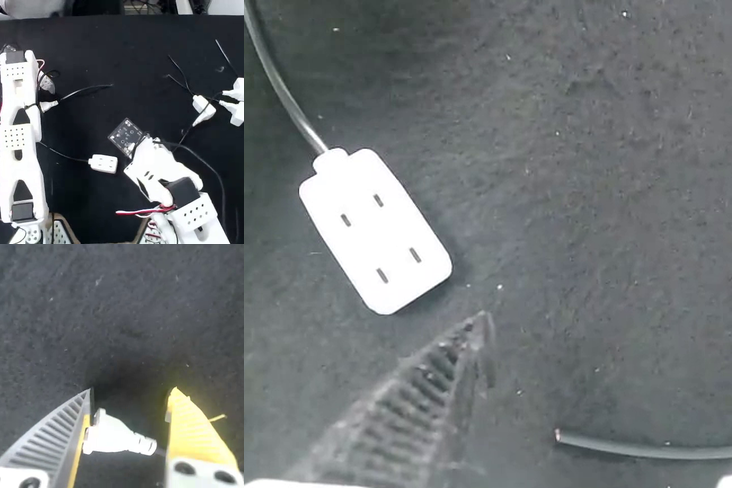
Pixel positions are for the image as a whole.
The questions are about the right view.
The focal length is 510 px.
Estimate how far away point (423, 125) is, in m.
0.190
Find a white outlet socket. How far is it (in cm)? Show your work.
Pixel: (376, 229)
Opposite edges: (324, 154), (418, 296)
Size in the image = √((418 − 324)² + (296 − 154)²) = 170 px
Real size ≈ 5.8 cm
Distance from the camera = focal length × real size / size in the image = 510 × 5.8 / 170 = 17.4 cm
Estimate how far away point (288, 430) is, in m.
0.169
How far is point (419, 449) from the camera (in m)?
0.088
